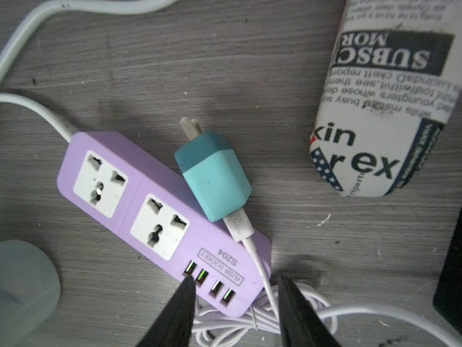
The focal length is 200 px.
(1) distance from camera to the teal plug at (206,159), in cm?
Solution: 10.7 cm
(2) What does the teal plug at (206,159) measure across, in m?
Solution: 0.031 m
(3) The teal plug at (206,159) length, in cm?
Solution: 5.3 cm
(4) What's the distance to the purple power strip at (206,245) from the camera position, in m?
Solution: 0.126 m
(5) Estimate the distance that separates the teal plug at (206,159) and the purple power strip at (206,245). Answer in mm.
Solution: 54 mm
